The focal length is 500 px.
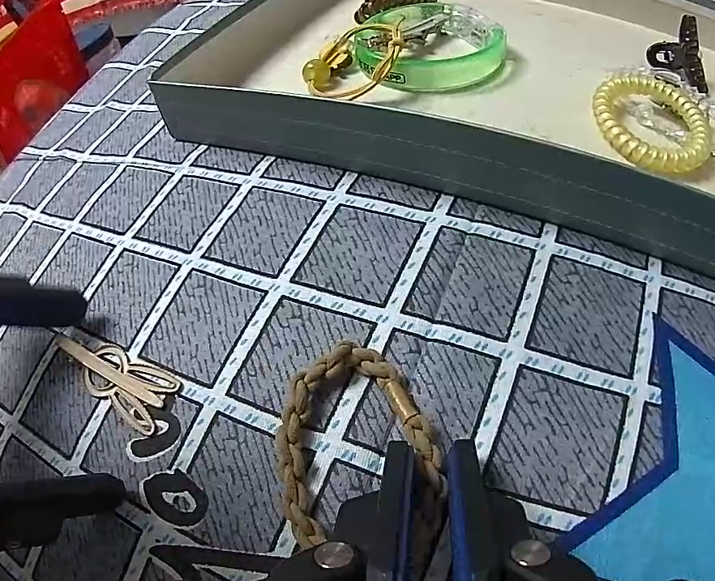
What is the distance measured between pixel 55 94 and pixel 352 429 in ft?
1.87

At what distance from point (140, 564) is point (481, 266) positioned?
14.2 cm

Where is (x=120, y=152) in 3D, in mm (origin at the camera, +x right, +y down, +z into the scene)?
(-125, -73, 233)

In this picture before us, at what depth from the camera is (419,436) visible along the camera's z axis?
0.421 ft

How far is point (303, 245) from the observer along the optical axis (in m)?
0.18

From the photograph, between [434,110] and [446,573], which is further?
[434,110]

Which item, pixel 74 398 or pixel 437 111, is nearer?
pixel 74 398

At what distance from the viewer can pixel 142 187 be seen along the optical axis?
8.36 inches

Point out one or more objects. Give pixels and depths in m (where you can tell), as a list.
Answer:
- braided bracelet (310, 421)
- tray (481, 170): 0.162 m

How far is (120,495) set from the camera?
0.13 meters

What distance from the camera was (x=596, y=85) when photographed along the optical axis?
0.689 ft

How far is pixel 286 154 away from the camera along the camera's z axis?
0.20 m

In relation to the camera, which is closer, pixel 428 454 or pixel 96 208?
pixel 428 454

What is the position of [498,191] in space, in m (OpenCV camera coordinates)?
(0.048, -0.035, 0.166)

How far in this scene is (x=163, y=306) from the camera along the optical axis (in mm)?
170

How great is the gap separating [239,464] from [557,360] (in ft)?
0.32

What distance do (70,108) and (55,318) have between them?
0.20 meters

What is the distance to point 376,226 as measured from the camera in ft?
0.58
